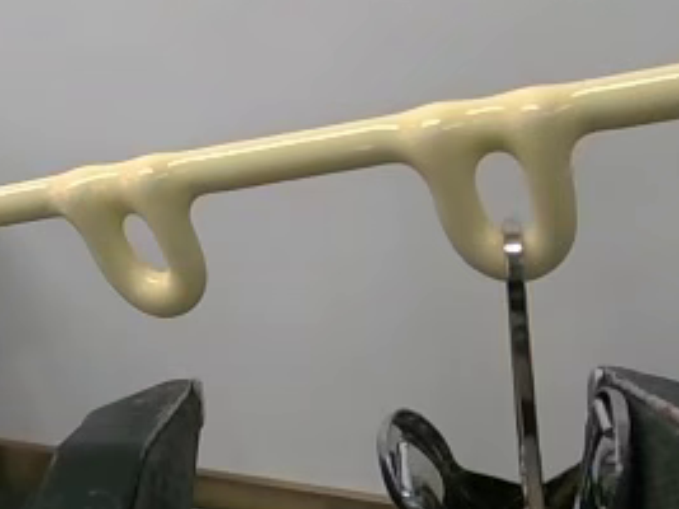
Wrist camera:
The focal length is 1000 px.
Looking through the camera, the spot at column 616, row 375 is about 10.3 cm away.
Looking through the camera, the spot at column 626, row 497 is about 10.0 cm away.
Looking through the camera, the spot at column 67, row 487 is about 7.5 cm away.
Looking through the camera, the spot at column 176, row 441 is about 8.9 cm away.
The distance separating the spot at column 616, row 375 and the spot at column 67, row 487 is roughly 5.7 cm.
